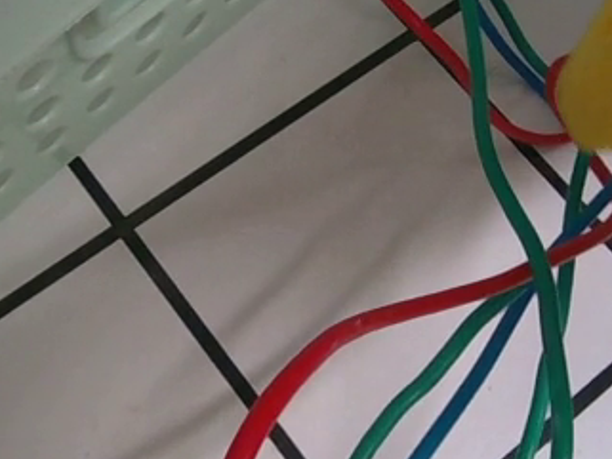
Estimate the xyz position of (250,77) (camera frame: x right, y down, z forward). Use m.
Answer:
(-0.015, -0.041, 0.203)

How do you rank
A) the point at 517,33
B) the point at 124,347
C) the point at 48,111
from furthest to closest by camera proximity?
the point at 517,33 → the point at 124,347 → the point at 48,111

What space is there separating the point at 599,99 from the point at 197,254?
0.10 meters

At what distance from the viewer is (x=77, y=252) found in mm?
179

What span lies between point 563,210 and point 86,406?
131 millimetres

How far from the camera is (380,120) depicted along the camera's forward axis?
0.20m

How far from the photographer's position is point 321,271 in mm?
189

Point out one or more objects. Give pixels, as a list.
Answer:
- cables (536, 275)
- red cable (361, 326)

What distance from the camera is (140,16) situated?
0.486 ft

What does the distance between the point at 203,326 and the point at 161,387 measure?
0.69 inches

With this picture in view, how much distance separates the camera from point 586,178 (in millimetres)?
201

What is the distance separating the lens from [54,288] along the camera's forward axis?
17.5cm

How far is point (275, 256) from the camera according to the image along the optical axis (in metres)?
0.19

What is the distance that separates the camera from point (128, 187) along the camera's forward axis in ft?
0.61

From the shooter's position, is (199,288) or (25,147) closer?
(25,147)

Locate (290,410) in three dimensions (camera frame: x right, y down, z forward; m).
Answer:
(-0.004, 0.042, 0.177)

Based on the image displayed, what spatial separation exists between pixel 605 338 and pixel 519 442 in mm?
36
